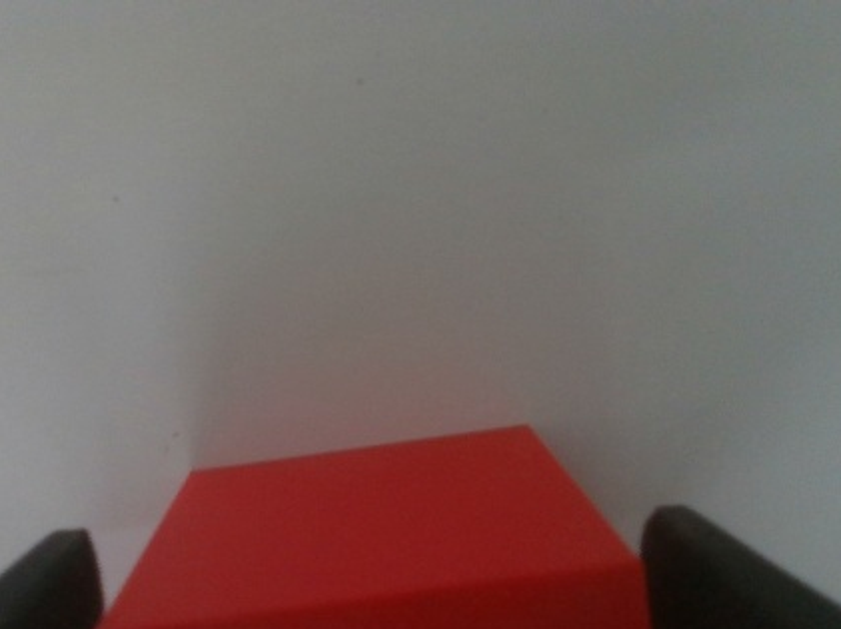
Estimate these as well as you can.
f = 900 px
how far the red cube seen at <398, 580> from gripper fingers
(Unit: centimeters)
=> 2.4
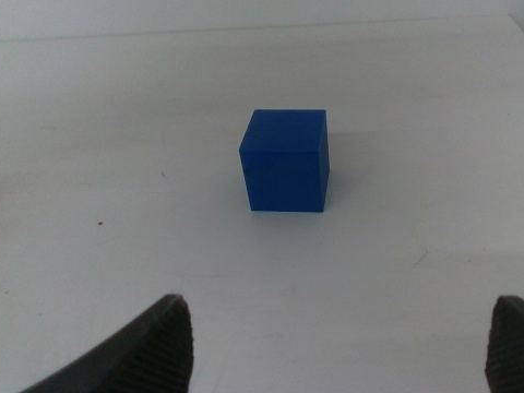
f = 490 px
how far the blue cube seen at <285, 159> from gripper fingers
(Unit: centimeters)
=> 20.1
